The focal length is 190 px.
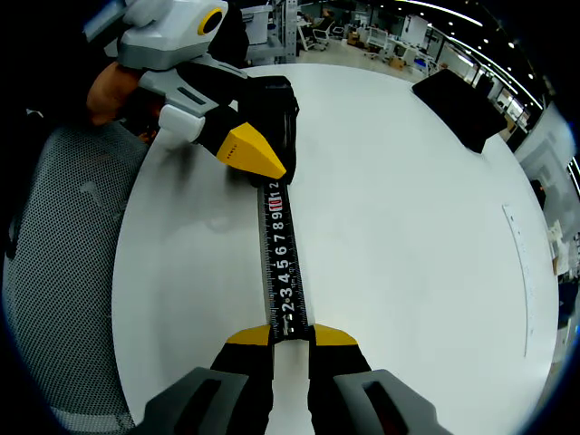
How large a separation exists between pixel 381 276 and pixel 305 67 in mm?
455

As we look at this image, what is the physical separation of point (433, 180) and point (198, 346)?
0.30 meters

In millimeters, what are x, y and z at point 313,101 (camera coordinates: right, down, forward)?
(32, -193, 241)

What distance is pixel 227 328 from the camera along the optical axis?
0.401 ft

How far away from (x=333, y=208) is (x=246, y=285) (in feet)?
0.31

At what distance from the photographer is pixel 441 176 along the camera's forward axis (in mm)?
191

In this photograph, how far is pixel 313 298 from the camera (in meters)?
0.13

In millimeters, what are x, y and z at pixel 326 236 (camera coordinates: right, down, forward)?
(28, 5, 153)

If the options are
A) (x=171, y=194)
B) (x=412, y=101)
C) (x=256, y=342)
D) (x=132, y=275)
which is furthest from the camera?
(x=412, y=101)

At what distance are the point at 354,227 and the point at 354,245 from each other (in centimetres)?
1.6

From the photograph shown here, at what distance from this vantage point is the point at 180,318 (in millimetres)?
122

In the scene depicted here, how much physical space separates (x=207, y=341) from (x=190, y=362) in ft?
0.09

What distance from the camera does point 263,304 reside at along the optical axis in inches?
5.14

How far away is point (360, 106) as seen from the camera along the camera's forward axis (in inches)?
9.58

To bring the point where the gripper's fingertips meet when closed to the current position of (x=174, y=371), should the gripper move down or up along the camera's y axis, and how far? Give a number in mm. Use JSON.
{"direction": "down", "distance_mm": 52}

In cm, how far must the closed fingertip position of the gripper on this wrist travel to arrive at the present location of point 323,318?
1.9

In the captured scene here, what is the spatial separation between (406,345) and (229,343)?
0.14 metres

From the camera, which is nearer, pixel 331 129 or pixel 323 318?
pixel 323 318

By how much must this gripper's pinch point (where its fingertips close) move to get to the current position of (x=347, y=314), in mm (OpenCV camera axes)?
(37, 0, 3)

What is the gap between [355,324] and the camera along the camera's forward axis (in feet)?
0.41

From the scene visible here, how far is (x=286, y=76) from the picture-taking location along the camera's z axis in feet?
0.96

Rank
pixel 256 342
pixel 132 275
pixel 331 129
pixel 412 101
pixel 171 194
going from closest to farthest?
pixel 256 342, pixel 132 275, pixel 171 194, pixel 331 129, pixel 412 101

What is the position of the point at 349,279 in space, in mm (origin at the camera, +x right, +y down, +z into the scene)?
(44, 38, 139)

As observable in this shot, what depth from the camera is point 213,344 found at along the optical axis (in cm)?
11.6

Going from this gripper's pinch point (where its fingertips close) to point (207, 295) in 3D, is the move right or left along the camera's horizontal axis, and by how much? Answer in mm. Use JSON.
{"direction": "left", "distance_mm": 68}

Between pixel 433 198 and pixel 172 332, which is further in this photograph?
pixel 433 198

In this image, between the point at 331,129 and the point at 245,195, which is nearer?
the point at 245,195
